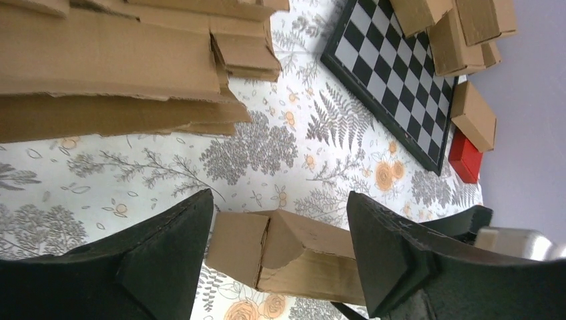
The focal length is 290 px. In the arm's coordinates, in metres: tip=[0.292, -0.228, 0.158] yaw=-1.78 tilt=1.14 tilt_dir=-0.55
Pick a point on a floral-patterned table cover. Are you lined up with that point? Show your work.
Floral-patterned table cover: pixel (87, 185)
Where the gripper would land if lowered vertically: (188, 203)
Error right in the image ≈ -0.079 m
Error up in the image ≈ 0.013 m
Image right, in the arm's axes = (cos(yaw), sin(yaw)) = (cos(-1.78), sin(-1.78)) = (-0.208, -0.978)
Image up, in the arm's axes = (-sin(yaw), cos(yaw)) = (0.978, -0.208)
Move = error right × image right + error up × image up = -0.079 × (-0.208, -0.978) + 0.013 × (0.978, -0.208) = (0.029, 0.075) m
New position = tip + move = (0.292, -0.228) + (0.029, 0.075) = (0.321, -0.153) m
Distance to move = √(0.029² + 0.075²) = 0.080 m
Lined up (within 0.02 m)? 0.080 ≥ 0.02, so no
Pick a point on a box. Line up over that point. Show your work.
Box: pixel (284, 253)
Where the gripper would land if lowered vertically: (188, 203)
Error right in the image ≈ 0.026 m
Error up in the image ≈ -0.033 m
Image right, in the arm's axes = (cos(yaw), sin(yaw)) = (cos(-1.78), sin(-1.78)) = (-0.208, -0.978)
Image up, in the arm's axes = (-sin(yaw), cos(yaw)) = (0.978, -0.208)
Move = error right × image right + error up × image up = 0.026 × (-0.208, -0.978) + (-0.033) × (0.978, -0.208) = (-0.038, -0.019) m
New position = tip + move = (0.292, -0.228) + (-0.038, -0.019) = (0.254, -0.247) m
Distance to move = √((-0.038)² + (-0.019)²) = 0.042 m
Lined up before the move (within 0.02 m)? 0.042 ≥ 0.02, so no
